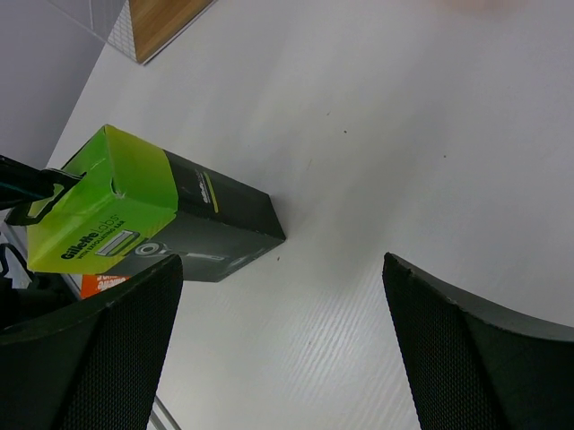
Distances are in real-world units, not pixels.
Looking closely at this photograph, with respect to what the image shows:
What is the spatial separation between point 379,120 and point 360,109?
23 millimetres

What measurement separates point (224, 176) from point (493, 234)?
215 mm

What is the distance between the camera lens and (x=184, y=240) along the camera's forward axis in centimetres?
26.3

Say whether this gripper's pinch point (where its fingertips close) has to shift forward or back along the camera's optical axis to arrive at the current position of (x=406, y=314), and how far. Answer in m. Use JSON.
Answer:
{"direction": "back", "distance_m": 0.027}

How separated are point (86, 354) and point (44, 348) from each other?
15 mm

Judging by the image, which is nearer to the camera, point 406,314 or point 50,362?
point 50,362

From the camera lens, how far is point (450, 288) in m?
0.10

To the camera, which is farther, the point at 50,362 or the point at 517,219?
the point at 517,219

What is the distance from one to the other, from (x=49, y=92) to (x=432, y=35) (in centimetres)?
67.1

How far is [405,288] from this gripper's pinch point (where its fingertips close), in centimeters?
5.2

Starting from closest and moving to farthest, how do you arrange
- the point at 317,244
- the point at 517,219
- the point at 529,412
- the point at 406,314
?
the point at 529,412, the point at 406,314, the point at 517,219, the point at 317,244

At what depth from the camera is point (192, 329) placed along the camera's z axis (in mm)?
376

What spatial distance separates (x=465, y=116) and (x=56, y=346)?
0.992 feet

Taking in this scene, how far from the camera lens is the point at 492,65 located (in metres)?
0.28

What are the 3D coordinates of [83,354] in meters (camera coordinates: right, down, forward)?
(-0.045, 0.031, 0.077)

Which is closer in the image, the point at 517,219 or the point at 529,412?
the point at 529,412

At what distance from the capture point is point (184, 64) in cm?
48.8

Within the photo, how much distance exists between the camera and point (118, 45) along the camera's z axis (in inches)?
22.65

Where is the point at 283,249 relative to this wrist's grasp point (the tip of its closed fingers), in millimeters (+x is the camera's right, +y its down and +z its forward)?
(0, 11, 189)

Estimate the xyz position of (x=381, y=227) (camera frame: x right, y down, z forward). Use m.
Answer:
(0.080, 0.010, 0.294)

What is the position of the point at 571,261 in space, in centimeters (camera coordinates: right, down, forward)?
(18.5, 2.9, 22.4)

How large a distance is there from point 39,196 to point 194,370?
242 millimetres

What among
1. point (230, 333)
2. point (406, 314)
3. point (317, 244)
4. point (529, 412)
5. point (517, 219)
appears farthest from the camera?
point (230, 333)

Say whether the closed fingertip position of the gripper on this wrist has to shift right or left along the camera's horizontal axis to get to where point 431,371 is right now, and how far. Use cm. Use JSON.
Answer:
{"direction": "right", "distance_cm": 4.5}

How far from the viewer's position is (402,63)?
31.8 centimetres

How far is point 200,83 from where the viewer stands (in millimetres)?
461

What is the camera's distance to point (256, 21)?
1.416ft
